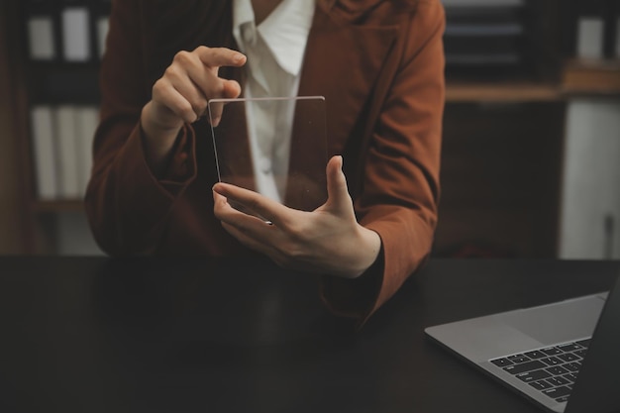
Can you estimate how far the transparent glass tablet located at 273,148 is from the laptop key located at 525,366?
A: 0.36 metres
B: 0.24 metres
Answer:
A
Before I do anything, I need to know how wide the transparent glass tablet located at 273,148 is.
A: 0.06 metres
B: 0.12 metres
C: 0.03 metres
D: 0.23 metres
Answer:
B
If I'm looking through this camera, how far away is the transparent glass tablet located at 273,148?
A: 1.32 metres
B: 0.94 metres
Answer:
A
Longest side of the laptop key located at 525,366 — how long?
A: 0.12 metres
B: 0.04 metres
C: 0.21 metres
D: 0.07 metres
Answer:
B
